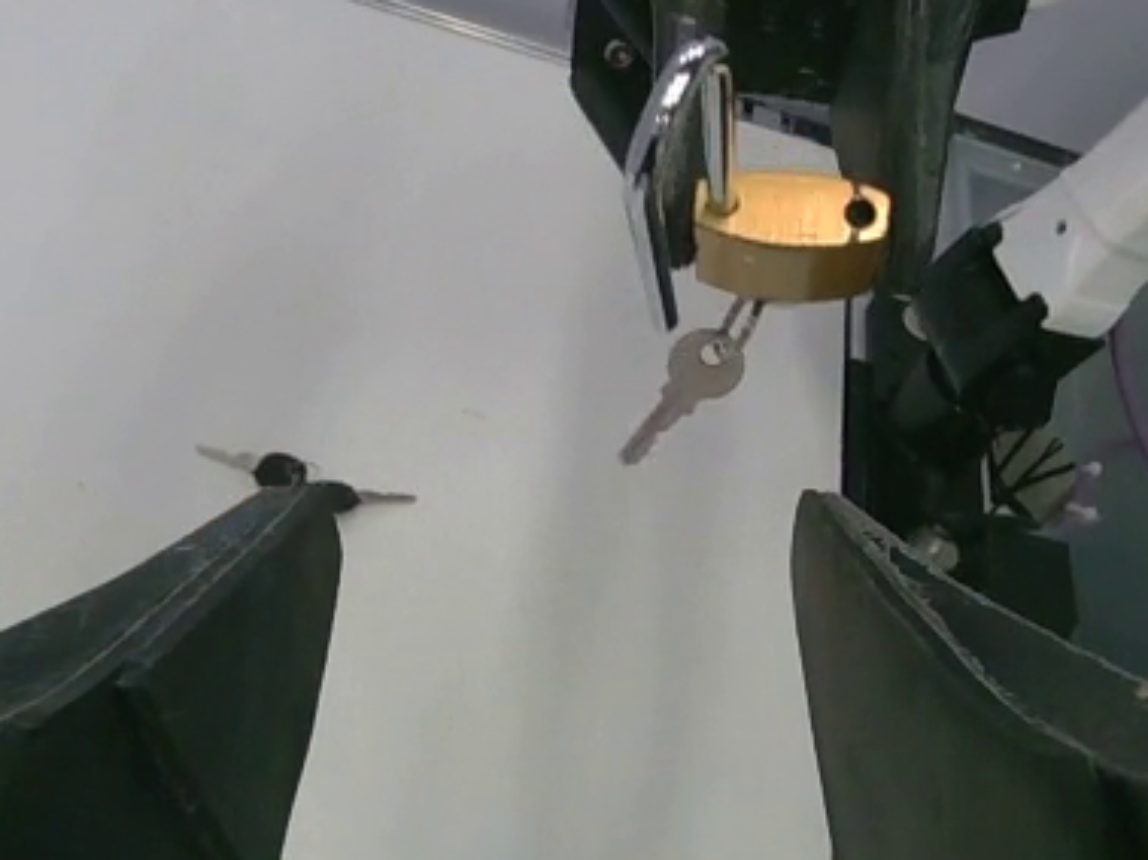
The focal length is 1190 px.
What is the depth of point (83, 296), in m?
0.616
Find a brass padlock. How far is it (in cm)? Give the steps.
Pixel: (782, 235)
Edge pixels: (697, 188), (887, 210)
Span in the image = sqrt((887 - 697)^2 + (210 - 188)^2) = 191 px
Physical span ≈ 3.0 cm
Distance from the camera = focal length * physical span / span in the image = 1190 * 3.0 / 191 = 18.7 cm
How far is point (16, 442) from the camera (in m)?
0.561
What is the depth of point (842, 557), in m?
0.115
